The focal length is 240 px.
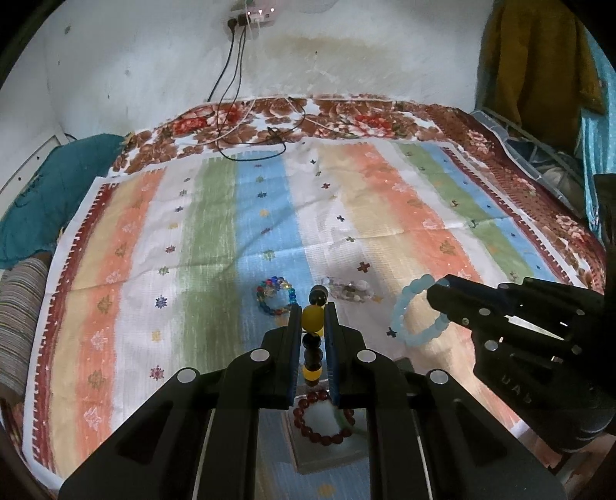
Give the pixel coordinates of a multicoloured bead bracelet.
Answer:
[275,294]

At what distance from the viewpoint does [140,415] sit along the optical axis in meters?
0.04

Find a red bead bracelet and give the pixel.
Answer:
(321, 421)

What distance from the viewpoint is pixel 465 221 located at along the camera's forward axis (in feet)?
1.56

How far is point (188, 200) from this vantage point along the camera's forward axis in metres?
0.48

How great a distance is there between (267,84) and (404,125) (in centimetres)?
56.1

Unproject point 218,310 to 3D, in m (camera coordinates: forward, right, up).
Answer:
(0.318, -0.135, -0.083)

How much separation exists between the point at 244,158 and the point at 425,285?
23.39 inches

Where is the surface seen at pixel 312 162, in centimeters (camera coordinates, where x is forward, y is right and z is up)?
(58.5, 0.1, 23.7)

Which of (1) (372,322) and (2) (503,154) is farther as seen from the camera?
(2) (503,154)

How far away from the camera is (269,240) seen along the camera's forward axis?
408mm

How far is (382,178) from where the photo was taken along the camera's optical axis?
0.56 metres

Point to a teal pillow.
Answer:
(46, 196)

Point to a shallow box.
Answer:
(327, 457)

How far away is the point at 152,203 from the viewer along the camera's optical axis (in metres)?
0.47

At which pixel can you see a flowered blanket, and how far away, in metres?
(346, 115), 0.770 metres

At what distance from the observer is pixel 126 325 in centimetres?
27.8

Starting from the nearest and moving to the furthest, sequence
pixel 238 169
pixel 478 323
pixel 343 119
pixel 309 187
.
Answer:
pixel 478 323 < pixel 309 187 < pixel 238 169 < pixel 343 119

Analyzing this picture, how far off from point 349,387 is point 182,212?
1.649 feet

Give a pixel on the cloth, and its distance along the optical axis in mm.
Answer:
(216,215), 448 mm

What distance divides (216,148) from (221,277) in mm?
491

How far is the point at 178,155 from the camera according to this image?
617 mm
